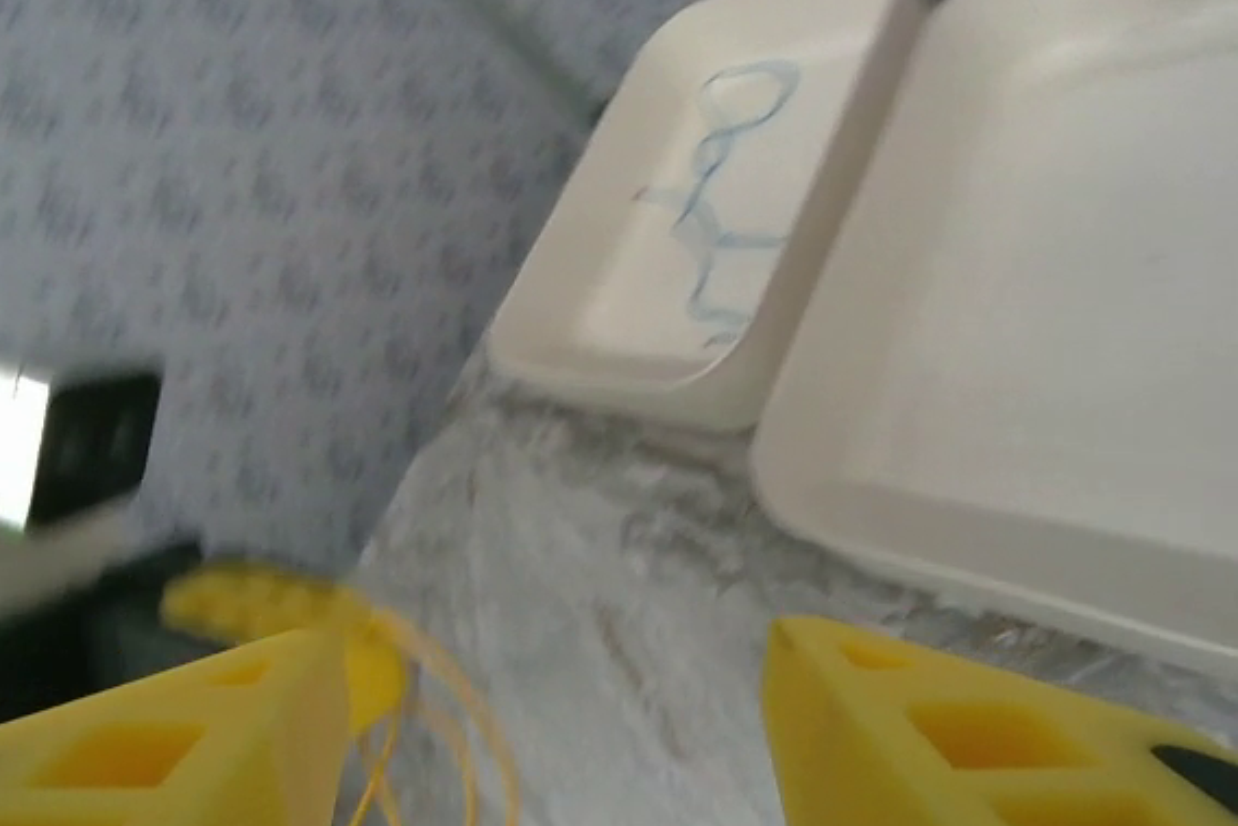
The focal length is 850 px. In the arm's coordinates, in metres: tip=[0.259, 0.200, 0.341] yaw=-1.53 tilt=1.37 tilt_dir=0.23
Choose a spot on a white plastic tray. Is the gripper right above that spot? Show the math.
White plastic tray: at (1003, 415)
Where the gripper would land: below the picture
Gap right in the picture ≈ 0.019 m
Gap up in the picture ≈ 0.239 m
Picture right, in the arm's axes = (cos(yaw), sin(yaw)) = (cos(-1.53), sin(-1.53)) = (0.041, -0.999)
Picture up, in the arm's axes = (-sin(yaw), cos(yaw)) = (0.999, 0.041)
Move = gap right × picture right + gap up × picture up = 0.019 × (0.041, -0.999) + 0.239 × (0.999, 0.041) = (0.240, -0.009) m
Goal = tip + move = (0.259, 0.200) + (0.240, -0.009) = (0.499, 0.191) m
Length of the move = √(0.240² + (-0.009)²) = 0.240 m
Lined up (within 0.02 m)? 0.240 ≥ 0.02, so no
